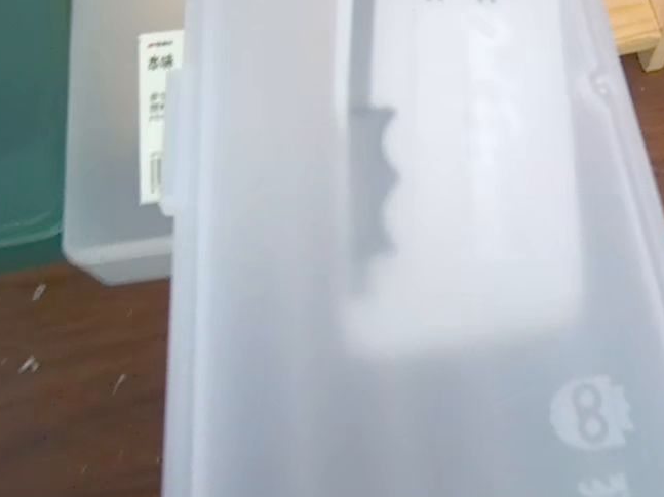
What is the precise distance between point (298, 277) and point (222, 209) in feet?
0.05

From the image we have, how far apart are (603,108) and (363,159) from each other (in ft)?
0.14

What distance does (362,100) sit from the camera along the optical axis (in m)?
0.12

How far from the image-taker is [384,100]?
0.383 feet

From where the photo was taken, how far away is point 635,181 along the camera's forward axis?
0.11m

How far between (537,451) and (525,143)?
4.8 cm

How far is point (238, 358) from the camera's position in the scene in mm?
100

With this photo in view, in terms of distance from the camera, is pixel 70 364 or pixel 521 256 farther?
pixel 70 364

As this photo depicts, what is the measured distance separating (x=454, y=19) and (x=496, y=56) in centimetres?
1.1

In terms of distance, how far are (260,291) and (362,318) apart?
1.5cm

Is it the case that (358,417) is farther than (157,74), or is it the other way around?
(157,74)

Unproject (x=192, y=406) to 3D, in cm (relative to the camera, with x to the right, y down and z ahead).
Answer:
(-1.7, 1.9, 9.9)

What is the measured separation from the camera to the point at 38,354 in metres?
0.26

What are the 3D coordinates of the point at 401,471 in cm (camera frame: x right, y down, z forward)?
(1.0, 2.7, 9.0)

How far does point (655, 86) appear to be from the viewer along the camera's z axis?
261mm

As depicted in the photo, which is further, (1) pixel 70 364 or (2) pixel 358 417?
(1) pixel 70 364

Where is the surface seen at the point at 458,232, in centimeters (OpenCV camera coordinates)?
(2.0, -0.2, 10.5)

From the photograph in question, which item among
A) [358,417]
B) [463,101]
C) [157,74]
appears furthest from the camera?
[157,74]

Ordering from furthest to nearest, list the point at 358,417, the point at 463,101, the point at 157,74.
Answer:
the point at 157,74 > the point at 463,101 > the point at 358,417

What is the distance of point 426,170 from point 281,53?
1.29 inches

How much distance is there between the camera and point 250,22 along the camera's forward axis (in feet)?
0.41

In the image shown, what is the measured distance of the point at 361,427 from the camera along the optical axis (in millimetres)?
93

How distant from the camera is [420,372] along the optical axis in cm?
9.6
